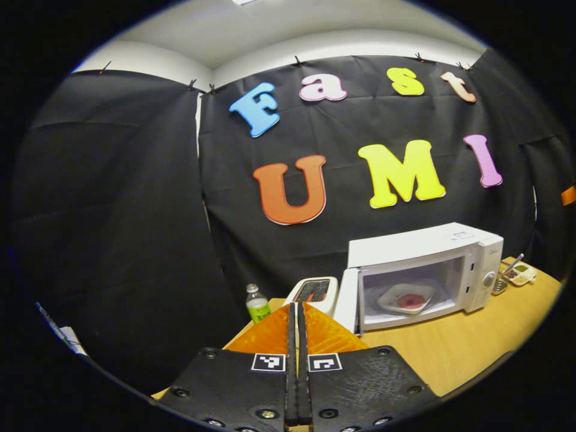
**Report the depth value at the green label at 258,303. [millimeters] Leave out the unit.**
428

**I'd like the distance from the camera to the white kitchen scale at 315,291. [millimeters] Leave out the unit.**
446

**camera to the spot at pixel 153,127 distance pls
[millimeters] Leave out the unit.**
577

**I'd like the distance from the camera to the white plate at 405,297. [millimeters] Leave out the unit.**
425

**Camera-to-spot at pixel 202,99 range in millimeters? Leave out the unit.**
811

